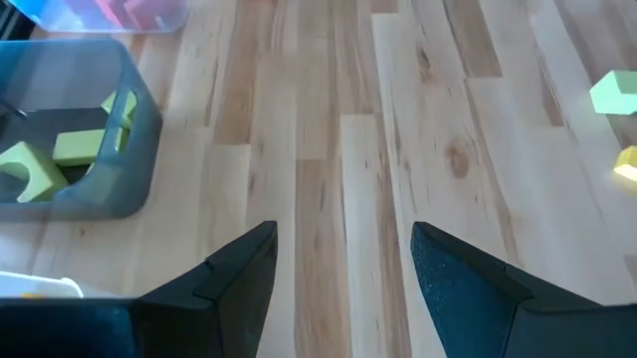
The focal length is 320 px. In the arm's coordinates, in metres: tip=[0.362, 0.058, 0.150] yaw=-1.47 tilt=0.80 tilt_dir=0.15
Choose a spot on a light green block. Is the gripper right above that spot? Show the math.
Light green block: pixel (25, 163)
Going straight down, the gripper lands at: (344, 295)
Gap right in the picture ≈ -0.271 m
Gap up in the picture ≈ 0.103 m
Picture right, in the arm's axes = (cos(yaw), sin(yaw)) = (cos(-1.47), sin(-1.47)) = (0.101, -0.995)
Picture up, in the arm's axes = (-sin(yaw), cos(yaw)) = (0.995, 0.101)
Move = gap right * picture right + gap up * picture up = -0.271 * (0.101, -0.995) + 0.103 * (0.995, 0.101) = (0.075, 0.280) m
Target = tip + move = (0.362, 0.058) + (0.075, 0.280) = (0.437, 0.338) m
Distance to move = sqrt(0.075^2 + 0.280^2) = 0.290 m
Lined up (within 0.02 m)? 0.290 >= 0.02, so no
